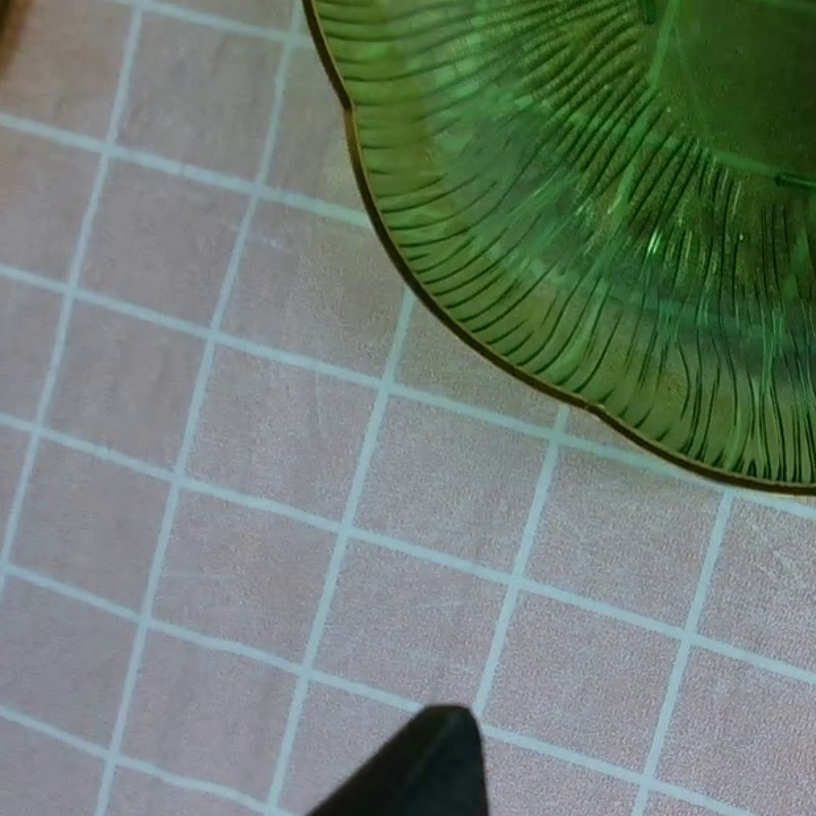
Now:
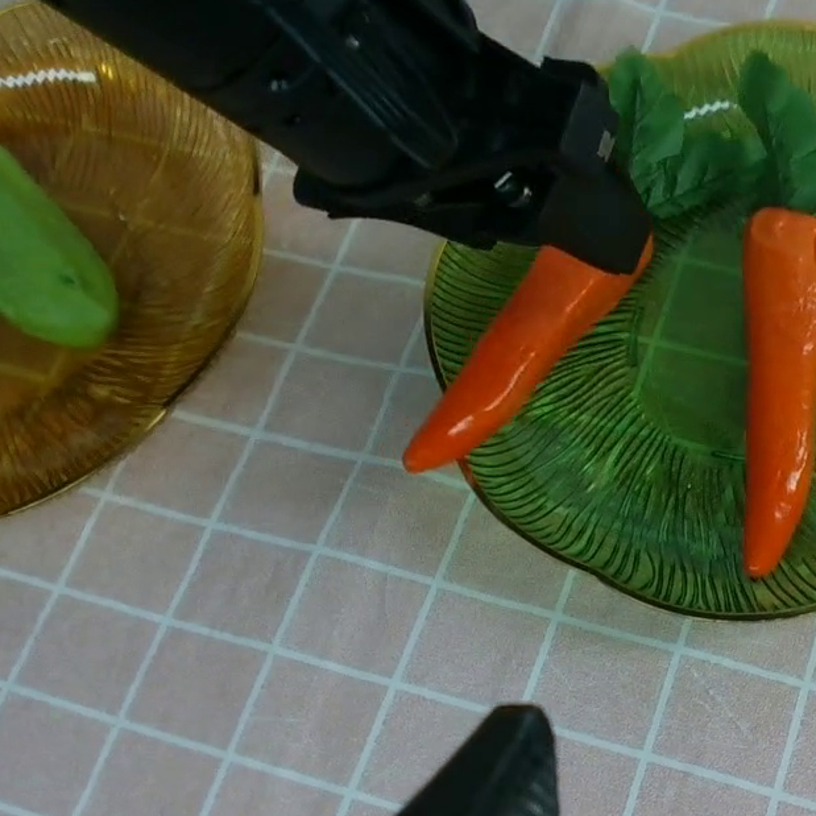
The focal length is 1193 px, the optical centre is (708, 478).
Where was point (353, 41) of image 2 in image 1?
moved
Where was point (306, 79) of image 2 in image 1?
moved
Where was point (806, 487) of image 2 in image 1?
out of view
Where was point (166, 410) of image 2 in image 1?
out of view
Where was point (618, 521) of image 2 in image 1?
[637, 292]
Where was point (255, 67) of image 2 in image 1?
moved
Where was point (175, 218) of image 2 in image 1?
out of view
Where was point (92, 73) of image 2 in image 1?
out of view
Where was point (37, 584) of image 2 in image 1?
out of view
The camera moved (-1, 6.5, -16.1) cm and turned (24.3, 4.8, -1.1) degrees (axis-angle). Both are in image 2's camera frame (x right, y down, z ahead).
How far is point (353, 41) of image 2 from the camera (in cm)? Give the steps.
Same point in image 1: it moved, so can't triangulate
Depth by eye ≈ 29.2 cm
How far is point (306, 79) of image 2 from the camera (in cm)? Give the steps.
Same point in image 1: it moved, so can't triangulate
Depth by eye ≈ 28.7 cm
